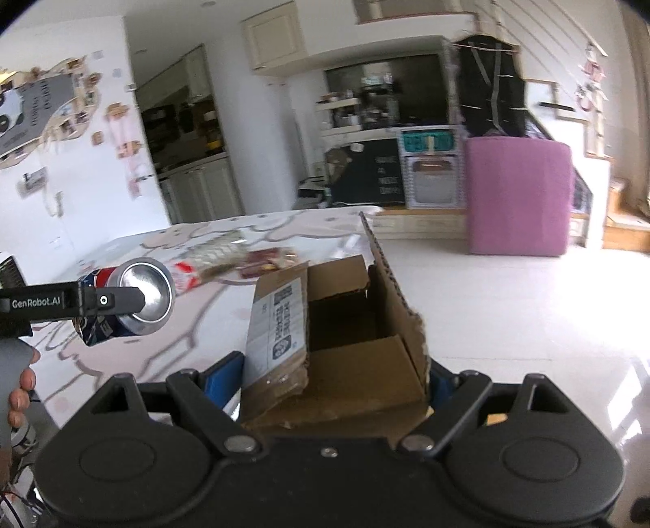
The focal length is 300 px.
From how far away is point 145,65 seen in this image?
6.095ft

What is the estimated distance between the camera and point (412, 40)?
1436 millimetres

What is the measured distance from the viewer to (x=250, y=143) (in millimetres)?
2213

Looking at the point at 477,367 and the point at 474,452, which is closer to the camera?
the point at 474,452

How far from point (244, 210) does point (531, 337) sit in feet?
7.886

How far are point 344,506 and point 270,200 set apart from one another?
255.5 cm

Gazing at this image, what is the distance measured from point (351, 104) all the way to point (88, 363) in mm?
2199

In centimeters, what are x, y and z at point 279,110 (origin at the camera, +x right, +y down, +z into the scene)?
(-44.5, -144.9, 223.7)

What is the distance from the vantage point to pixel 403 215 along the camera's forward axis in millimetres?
2123

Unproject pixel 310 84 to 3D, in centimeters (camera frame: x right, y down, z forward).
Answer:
(-19.1, -169.3, 219.1)

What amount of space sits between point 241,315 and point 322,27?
2.085 meters

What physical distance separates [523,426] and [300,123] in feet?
9.141

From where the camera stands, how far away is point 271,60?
1742 millimetres

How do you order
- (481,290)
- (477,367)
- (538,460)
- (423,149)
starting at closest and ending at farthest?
(538,460) < (477,367) < (481,290) < (423,149)

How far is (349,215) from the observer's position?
0.648 metres

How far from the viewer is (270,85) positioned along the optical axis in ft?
6.807

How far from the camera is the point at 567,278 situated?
1.434m

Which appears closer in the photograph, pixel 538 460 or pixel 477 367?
pixel 538 460

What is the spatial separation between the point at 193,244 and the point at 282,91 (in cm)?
216.2

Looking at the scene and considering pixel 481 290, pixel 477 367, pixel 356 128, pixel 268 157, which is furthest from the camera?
pixel 268 157

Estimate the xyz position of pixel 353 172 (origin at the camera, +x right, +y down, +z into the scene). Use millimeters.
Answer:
(158, -825, 2159)

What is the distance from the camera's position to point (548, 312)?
1246 millimetres
